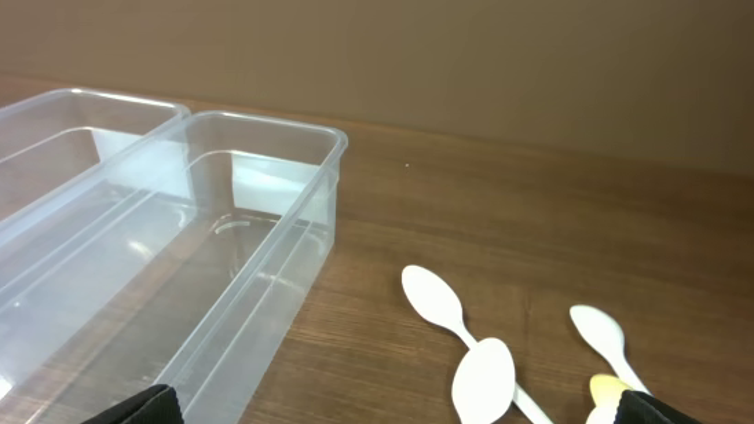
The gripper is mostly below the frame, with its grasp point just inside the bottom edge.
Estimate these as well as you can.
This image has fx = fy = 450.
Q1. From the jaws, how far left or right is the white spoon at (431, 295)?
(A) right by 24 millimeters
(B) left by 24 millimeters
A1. (A)

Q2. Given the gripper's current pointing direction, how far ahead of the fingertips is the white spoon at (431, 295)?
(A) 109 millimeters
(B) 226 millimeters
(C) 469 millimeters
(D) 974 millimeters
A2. (B)

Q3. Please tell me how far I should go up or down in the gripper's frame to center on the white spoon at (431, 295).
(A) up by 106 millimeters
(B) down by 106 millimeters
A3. (B)

